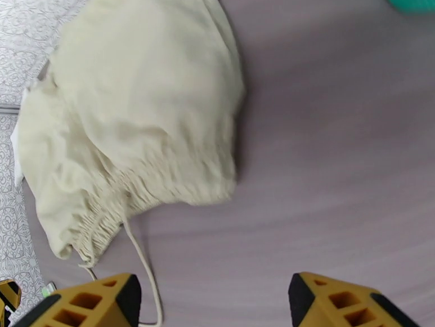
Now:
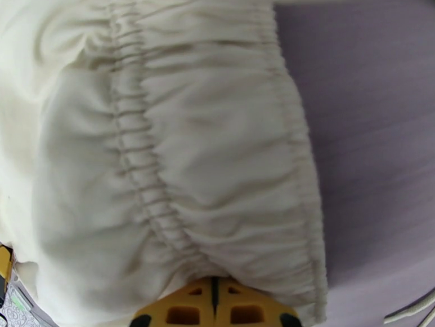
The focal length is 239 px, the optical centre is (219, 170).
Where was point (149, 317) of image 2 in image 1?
on the gripper
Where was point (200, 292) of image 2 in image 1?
on the gripper
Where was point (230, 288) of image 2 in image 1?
on the gripper
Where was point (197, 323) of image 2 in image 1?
on the gripper
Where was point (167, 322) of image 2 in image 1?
on the gripper
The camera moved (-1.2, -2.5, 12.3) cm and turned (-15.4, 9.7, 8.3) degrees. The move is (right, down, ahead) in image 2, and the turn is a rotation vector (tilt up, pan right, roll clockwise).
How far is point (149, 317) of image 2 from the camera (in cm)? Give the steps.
Match in image 1: it moves with the camera, so can't triangulate
Estimated depth ≈ 5.9 cm
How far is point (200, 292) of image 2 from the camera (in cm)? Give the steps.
Match in image 1: it moves with the camera, so can't triangulate
Estimated depth ≈ 7.7 cm
